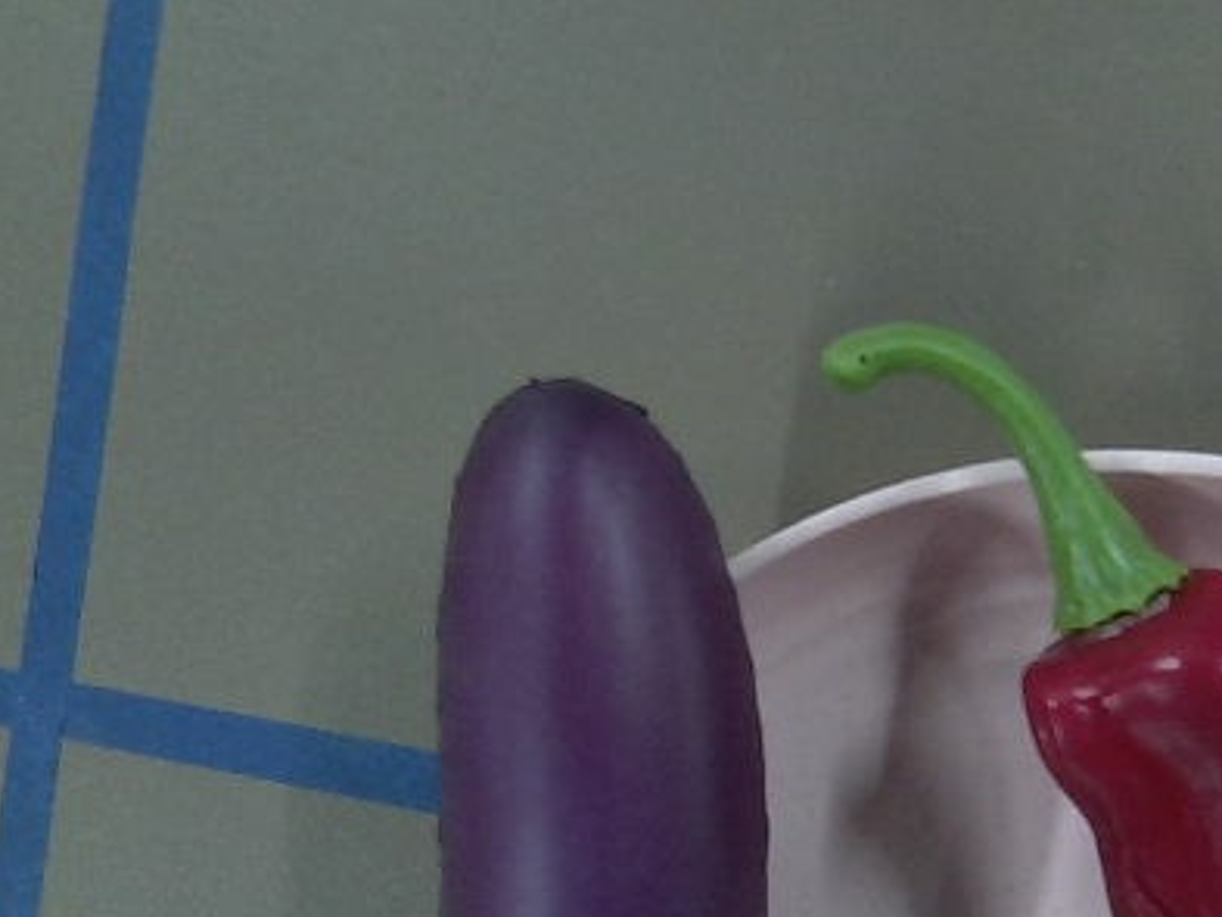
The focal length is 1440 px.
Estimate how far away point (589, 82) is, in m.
0.234
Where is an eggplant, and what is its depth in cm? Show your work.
Pixel: (598, 716)
Edges: (442, 856), (767, 881)
Apparent size = sqrt((767 - 442)**2 + (881 - 856)**2) = 326 px
Actual size ~ 3.6 cm
Depth = focal length * actual size / apparent size = 1440 * 3.6 / 326 = 15.9 cm
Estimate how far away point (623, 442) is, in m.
0.161
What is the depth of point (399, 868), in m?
0.241
